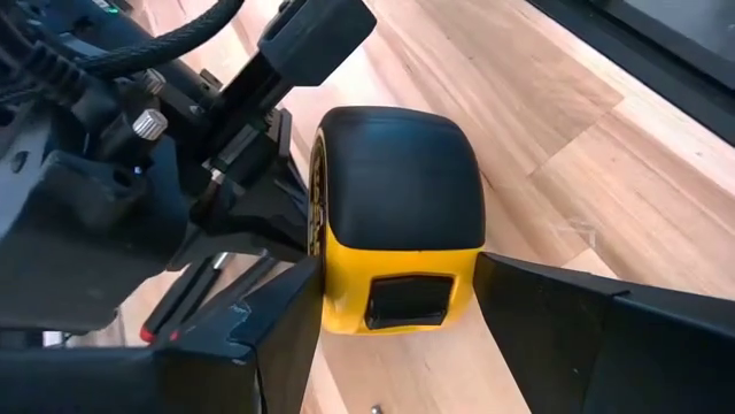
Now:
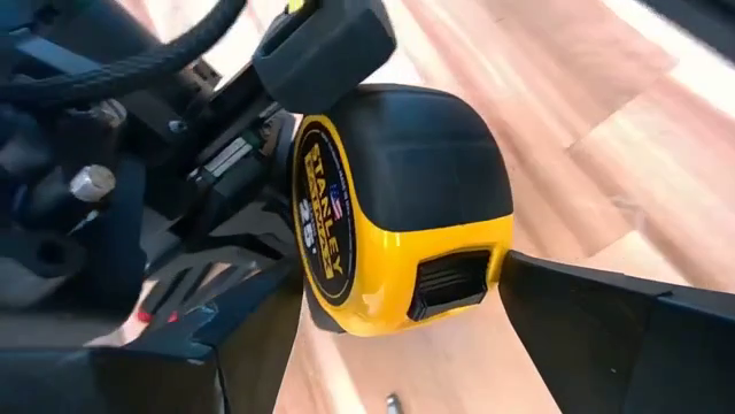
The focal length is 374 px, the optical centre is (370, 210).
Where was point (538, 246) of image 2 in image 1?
hidden
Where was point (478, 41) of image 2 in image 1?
[452, 77]
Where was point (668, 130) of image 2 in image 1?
[616, 158]
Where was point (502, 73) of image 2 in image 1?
[473, 105]
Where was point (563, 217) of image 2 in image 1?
[527, 237]
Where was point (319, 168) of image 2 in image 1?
moved
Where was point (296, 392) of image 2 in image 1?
hidden
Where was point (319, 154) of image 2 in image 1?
moved
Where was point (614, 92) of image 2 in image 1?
[570, 124]
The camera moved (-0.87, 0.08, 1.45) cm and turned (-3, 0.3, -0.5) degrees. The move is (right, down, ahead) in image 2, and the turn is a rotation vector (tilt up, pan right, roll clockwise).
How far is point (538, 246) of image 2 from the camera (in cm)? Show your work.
In image 1: hidden, so can't triangulate
Depth by eye ~ 14.3 cm
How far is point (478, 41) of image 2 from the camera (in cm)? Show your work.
In image 1: (452, 77)
Lens distortion: small
With the camera's turn undone = (452, 77) rotated by (3, -0.3, 0.5) degrees = (453, 55)
Disparity in x = 453 - 478 = -25 px
Pixels from centre = 453 - 370 = 83 px
Depth = (focal length * move right - pixels from centre * move ahead) / disparity = (374 * (-0.87) - 83 * 1.45) / (-25) = (-325.38 - 120.35) / (-25) = -445.73 / (-25) = 17.8 cm
